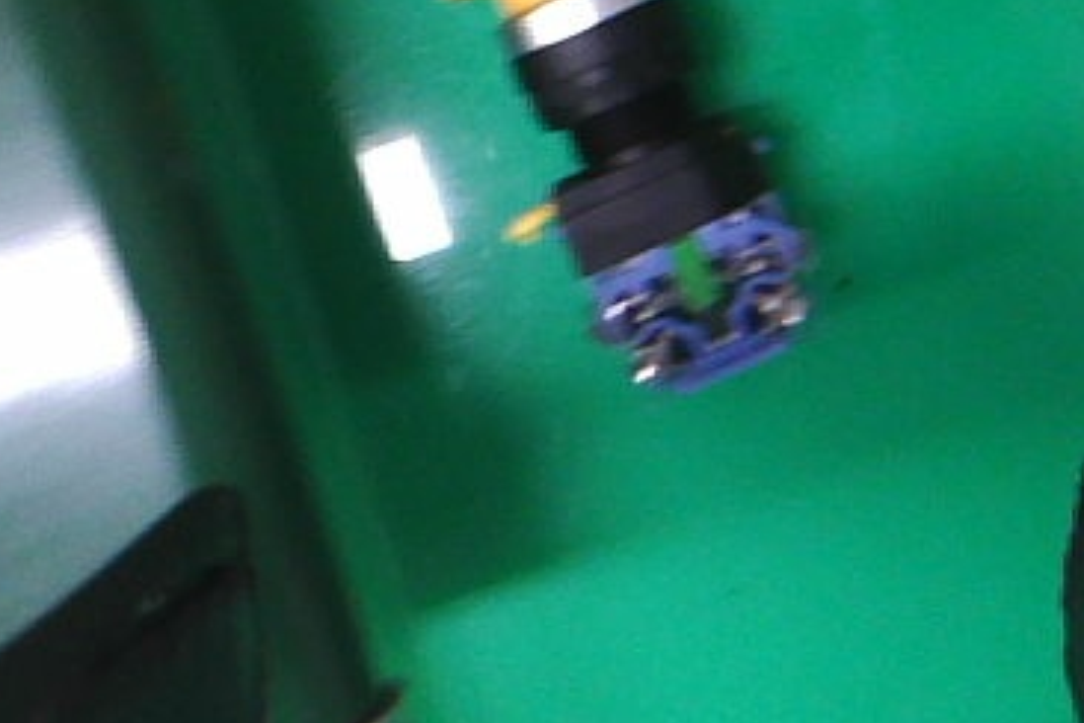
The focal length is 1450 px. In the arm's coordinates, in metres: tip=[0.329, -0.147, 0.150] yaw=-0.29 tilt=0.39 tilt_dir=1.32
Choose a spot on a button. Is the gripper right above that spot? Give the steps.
Button: at (620, 170)
Spot straight below the gripper: (695, 401)
Gap right in the image: about -0.011 m
Gap up in the image: about 0.040 m
Image right, in the arm's axes = (cos(yaw), sin(yaw)) = (cos(-0.29), sin(-0.29)) = (0.958, -0.286)
Image up, in the arm's axes = (-sin(yaw), cos(yaw)) = (0.286, 0.958)
Move = gap right * image right + gap up * image up = -0.011 * (0.958, -0.286) + 0.040 * (0.286, 0.958) = (0.001, 0.041) m
Target = tip + move = (0.329, -0.147) + (0.001, 0.041) = (0.330, -0.106) m
Distance to move = sqrt(0.001^2 + 0.041^2) = 0.041 m
Lined up (within 0.02 m)? 0.041 >= 0.02, so no
